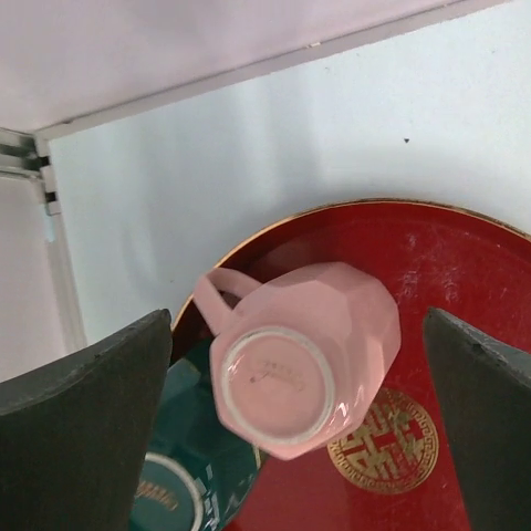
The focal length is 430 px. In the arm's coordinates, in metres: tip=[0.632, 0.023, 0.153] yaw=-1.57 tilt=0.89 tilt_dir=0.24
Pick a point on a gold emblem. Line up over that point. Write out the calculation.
Gold emblem: pixel (388, 456)
Going straight down, the gripper lands at: (312, 313)
Offset right in the picture: about 0.020 m
Offset up in the picture: about -0.104 m
Picture right, in the arm's axes = (cos(yaw), sin(yaw)) = (cos(-1.57), sin(-1.57)) = (0.001, -1.000)
Picture up, in the arm's axes = (-sin(yaw), cos(yaw)) = (1.000, 0.001)
Move = offset right * picture right + offset up * picture up = 0.020 * (0.001, -1.000) + (-0.104) * (1.000, 0.001) = (-0.104, -0.020) m
Goal = tip + move = (0.632, 0.023) + (-0.104, -0.020) = (0.528, 0.003) m
Distance to move = sqrt((-0.104)^2 + (-0.020)^2) = 0.106 m
Already lined up (within 0.02 m)? 0.106 >= 0.02, so no
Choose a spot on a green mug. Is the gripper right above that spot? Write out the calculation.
Green mug: pixel (199, 475)
Going straight down, the gripper lands at: (312, 313)
Offset right in the picture: about -0.048 m
Offset up in the picture: about -0.069 m
Picture right, in the arm's axes = (cos(yaw), sin(yaw)) = (cos(-1.57), sin(-1.57)) = (0.001, -1.000)
Picture up, in the arm's axes = (-sin(yaw), cos(yaw)) = (1.000, 0.001)
Move = offset right * picture right + offset up * picture up = -0.048 * (0.001, -1.000) + (-0.069) * (1.000, 0.001) = (-0.069, 0.048) m
Goal = tip + move = (0.632, 0.023) + (-0.069, 0.048) = (0.563, 0.071) m
Distance to move = sqrt((-0.069)^2 + 0.048^2) = 0.084 m
Lined up (within 0.02 m)? 0.084 >= 0.02, so no
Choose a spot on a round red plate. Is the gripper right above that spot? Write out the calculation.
Round red plate: pixel (385, 478)
Going straight down, the gripper lands at: (312, 313)
Offset right in the picture: about 0.017 m
Offset up in the picture: about -0.120 m
Picture right, in the arm's axes = (cos(yaw), sin(yaw)) = (cos(-1.57), sin(-1.57)) = (0.001, -1.000)
Picture up, in the arm's axes = (-sin(yaw), cos(yaw)) = (1.000, 0.001)
Move = offset right * picture right + offset up * picture up = 0.017 * (0.001, -1.000) + (-0.120) * (1.000, 0.001) = (-0.120, -0.017) m
Goal = tip + move = (0.632, 0.023) + (-0.120, -0.017) = (0.512, 0.006) m
Distance to move = sqrt((-0.120)^2 + (-0.017)^2) = 0.121 m
Lined up (within 0.02 m)? 0.121 >= 0.02, so no
